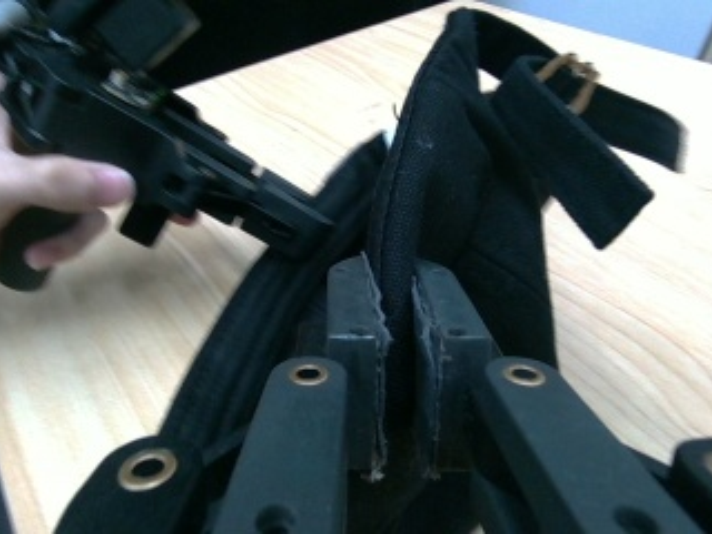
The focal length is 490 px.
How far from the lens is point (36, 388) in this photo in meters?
0.214

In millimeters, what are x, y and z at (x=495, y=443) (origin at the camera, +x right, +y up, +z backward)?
(18, -23, -64)

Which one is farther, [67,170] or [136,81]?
[136,81]

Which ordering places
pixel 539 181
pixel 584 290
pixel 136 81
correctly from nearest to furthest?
pixel 539 181, pixel 136 81, pixel 584 290

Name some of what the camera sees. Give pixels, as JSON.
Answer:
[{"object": "brass buckle", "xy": [575, 65]}]

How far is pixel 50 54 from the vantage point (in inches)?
6.95

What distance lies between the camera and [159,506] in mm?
51

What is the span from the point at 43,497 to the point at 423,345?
0.177 meters

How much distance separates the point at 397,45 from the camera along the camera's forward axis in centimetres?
50.0

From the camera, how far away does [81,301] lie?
252 mm

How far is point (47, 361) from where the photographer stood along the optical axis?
224 mm

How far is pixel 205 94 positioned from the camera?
430mm

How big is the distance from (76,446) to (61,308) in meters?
0.085

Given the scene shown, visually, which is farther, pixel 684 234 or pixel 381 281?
pixel 684 234

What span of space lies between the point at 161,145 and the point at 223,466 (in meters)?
0.148

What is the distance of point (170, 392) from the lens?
21.1 cm

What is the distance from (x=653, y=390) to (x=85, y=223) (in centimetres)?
25.5

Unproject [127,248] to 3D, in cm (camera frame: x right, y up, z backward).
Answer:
(-13.4, 1.1, -28.1)
